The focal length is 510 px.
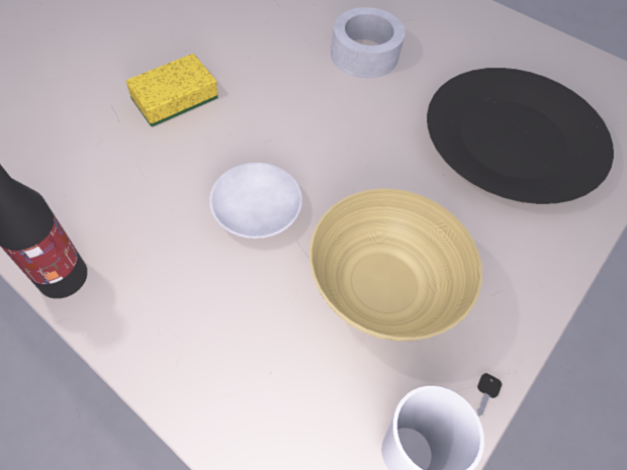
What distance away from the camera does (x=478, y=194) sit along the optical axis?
0.71 m

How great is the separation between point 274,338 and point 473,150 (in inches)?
15.53

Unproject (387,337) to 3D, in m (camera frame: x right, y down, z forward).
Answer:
(0.074, 0.103, 0.524)

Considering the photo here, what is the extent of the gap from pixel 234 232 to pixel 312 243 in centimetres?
10.8

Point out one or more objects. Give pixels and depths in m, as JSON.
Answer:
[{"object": "bottle", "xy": [20, 221], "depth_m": 0.462}, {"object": "bowl", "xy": [395, 265], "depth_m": 0.638}, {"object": "plate", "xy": [520, 135], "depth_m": 0.765}, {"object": "sponge", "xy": [172, 89], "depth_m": 0.725}]

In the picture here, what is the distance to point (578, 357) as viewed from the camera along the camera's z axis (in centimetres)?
146.0

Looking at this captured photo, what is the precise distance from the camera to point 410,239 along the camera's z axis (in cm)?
64.5

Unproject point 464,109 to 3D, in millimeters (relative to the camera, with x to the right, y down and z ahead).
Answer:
(224, -186, 783)

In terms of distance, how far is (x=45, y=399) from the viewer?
1277mm

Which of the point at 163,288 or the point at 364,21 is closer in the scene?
the point at 163,288

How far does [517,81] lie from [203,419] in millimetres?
664

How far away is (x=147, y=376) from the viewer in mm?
546

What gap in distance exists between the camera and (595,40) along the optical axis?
7.161 feet

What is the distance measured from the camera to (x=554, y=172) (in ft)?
2.41

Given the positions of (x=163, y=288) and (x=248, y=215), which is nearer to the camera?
(x=163, y=288)

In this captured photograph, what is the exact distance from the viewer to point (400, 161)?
0.73m

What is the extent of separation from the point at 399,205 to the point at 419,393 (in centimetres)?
24.8

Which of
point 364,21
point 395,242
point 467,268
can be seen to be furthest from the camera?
point 364,21
